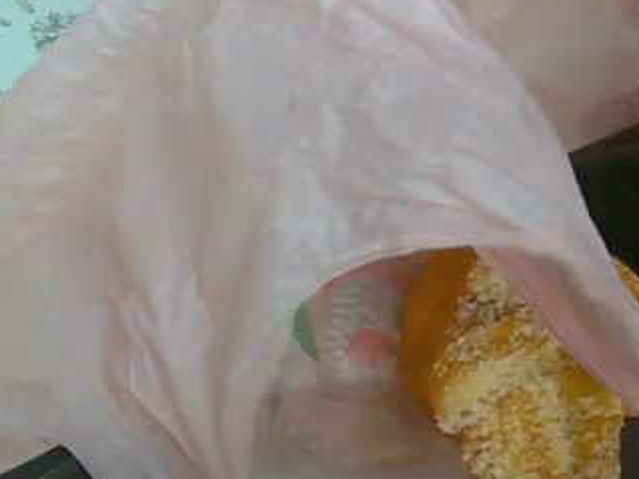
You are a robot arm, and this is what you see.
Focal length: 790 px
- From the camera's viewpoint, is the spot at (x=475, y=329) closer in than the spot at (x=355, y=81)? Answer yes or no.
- no
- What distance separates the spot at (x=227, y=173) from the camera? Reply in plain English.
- About 12.4 centimeters from the camera.
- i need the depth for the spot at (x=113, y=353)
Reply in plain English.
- Roughly 12.5 centimeters.
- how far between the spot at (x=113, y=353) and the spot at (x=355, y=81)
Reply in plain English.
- ~5.6 centimeters
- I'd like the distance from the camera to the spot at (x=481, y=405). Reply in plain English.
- It's 26.7 centimeters away.
